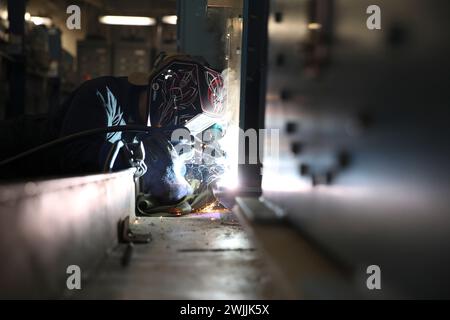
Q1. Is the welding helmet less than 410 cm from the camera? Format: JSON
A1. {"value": true}

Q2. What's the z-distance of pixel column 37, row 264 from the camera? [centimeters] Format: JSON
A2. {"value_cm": 133}

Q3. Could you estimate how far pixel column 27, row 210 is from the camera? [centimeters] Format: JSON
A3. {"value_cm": 131}

